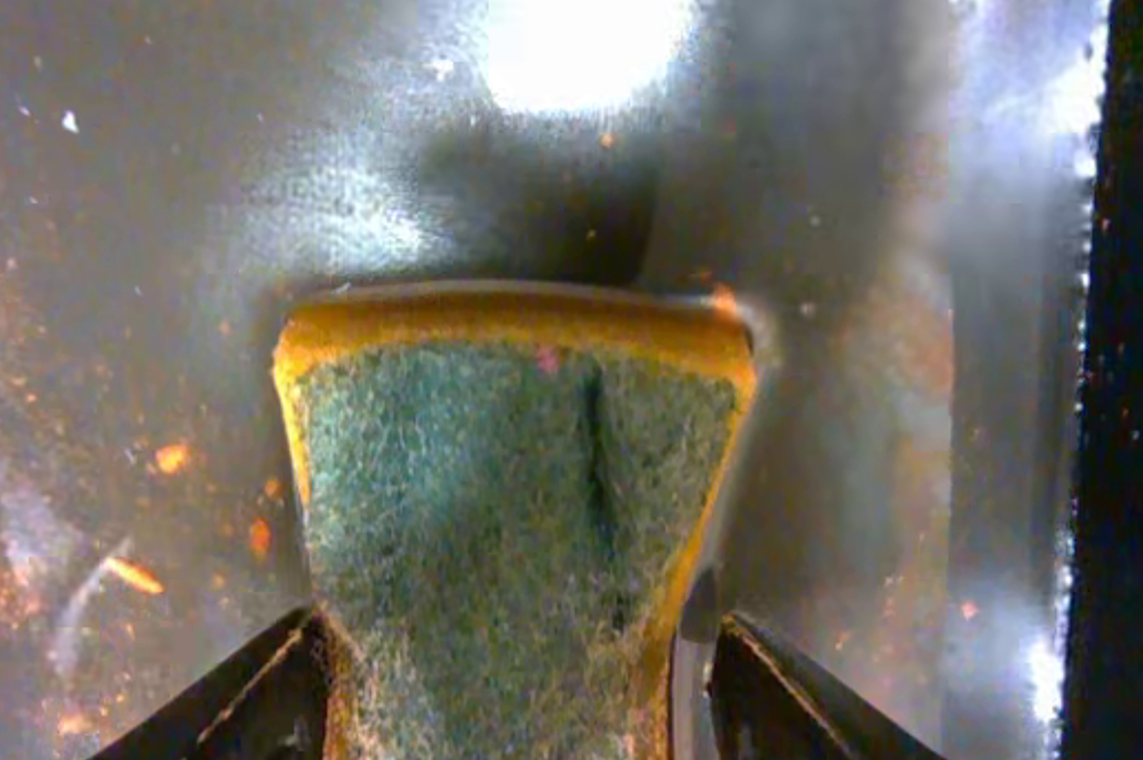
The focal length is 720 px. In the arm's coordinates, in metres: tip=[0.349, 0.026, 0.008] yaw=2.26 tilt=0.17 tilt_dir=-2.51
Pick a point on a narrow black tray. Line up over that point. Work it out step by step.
Narrow black tray: at (80, 323)
Going straight down, the gripper lands at: (516, 649)
Error right in the image ≈ -0.059 m
Error up in the image ≈ 0.041 m
Image right, in the arm's axes = (cos(yaw), sin(yaw)) = (cos(2.26), sin(2.26)) = (-0.636, 0.772)
Image up, in the arm's axes = (-sin(yaw), cos(yaw)) = (-0.772, -0.636)
Move = error right * image right + error up * image up = -0.059 * (-0.636, 0.772) + 0.041 * (-0.772, -0.636) = (0.006, -0.072) m
Target = tip + move = (0.349, 0.026) + (0.006, -0.072) = (0.355, -0.046) m
Length of the move = sqrt(0.006^2 + (-0.072)^2) = 0.072 m
Lined up to begin with (within 0.02 m)? 0.072 >= 0.02, so no
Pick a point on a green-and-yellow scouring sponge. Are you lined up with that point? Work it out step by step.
Green-and-yellow scouring sponge: at (514, 454)
Going straight down, the gripper lands at: (516, 649)
Error right in the image ≈ 0.000 m
Error up in the image ≈ 0.030 m
Image right, in the arm's axes = (cos(yaw), sin(yaw)) = (cos(2.26), sin(2.26)) = (-0.636, 0.772)
Image up, in the arm's axes = (-sin(yaw), cos(yaw)) = (-0.772, -0.636)
Move = error right * image right + error up * image up = 0.000 * (-0.636, 0.772) + 0.030 * (-0.772, -0.636) = (-0.023, -0.019) m
Target = tip + move = (0.349, 0.026) + (-0.023, -0.019) = (0.326, 0.007) m
Length of the move = sqrt((-0.023)^2 + (-0.019)^2) = 0.030 m
Lined up (within 0.02 m)? 0.030 >= 0.02, so no
